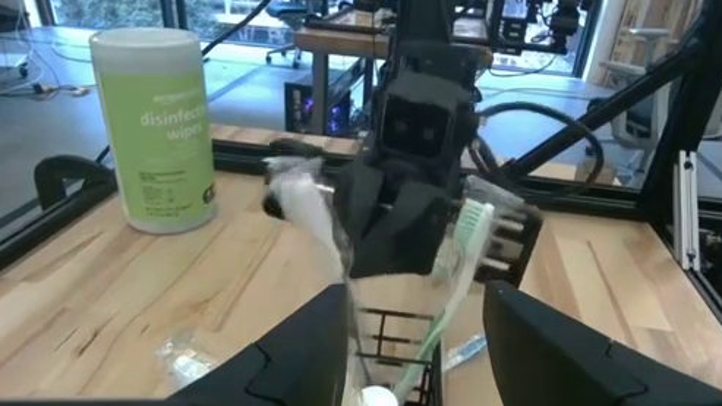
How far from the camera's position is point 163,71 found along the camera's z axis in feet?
1.579

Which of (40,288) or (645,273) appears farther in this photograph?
(645,273)

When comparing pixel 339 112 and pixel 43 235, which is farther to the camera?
pixel 339 112

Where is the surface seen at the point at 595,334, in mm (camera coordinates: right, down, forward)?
(38, 21, 75)

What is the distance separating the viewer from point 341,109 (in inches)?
103.00

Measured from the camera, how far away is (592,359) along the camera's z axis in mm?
67

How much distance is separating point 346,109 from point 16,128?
2.177m

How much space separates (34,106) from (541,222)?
4117 mm

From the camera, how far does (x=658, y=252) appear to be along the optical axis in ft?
1.888

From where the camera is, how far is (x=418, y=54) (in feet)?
1.126

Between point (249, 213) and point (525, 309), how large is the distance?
1.836 feet

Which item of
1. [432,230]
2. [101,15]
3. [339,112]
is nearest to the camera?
[432,230]

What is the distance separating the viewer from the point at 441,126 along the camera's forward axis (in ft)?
0.974

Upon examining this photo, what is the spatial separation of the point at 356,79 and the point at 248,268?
2490 mm

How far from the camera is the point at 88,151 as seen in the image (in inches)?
112.71

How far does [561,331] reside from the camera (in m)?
0.077

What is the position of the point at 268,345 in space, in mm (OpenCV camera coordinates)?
(-14, 22, 73)

